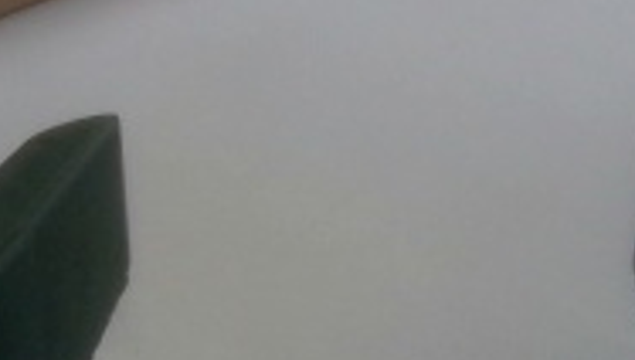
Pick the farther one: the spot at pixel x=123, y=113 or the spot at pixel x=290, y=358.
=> The spot at pixel x=123, y=113 is farther.
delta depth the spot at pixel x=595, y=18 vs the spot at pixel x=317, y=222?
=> By about 11 cm.
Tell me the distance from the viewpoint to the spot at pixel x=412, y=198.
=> Approximately 29 cm.
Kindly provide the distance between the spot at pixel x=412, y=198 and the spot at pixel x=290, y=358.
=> That's roughly 9 cm.
